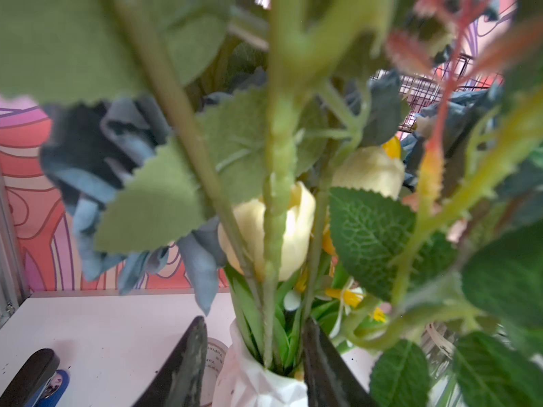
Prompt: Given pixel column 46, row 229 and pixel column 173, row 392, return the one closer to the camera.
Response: Pixel column 173, row 392

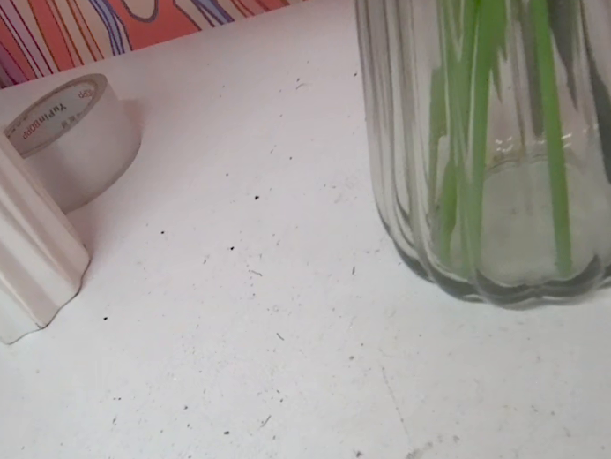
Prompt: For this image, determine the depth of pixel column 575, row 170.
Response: 0.192 m

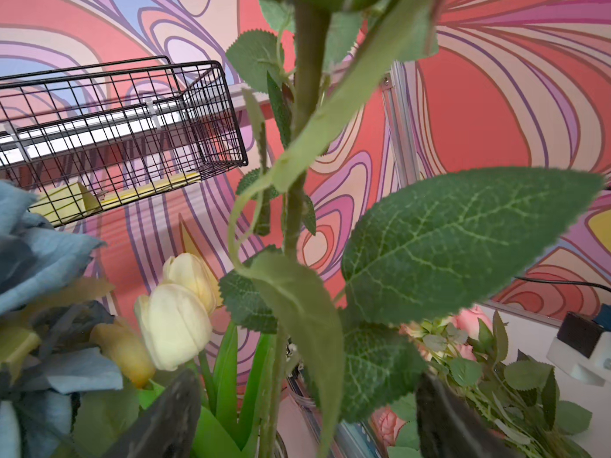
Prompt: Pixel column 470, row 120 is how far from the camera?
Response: 0.531 m

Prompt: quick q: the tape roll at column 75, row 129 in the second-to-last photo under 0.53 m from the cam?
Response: Yep

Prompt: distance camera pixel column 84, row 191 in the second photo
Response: 0.404 m

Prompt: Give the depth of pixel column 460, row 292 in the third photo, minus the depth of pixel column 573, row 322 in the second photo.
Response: -0.132 m

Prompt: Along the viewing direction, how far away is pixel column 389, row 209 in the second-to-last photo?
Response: 0.227 m

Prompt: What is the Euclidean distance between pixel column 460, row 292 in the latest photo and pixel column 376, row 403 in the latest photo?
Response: 0.038 m

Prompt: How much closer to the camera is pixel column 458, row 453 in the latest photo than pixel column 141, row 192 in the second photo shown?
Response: 0.319 m

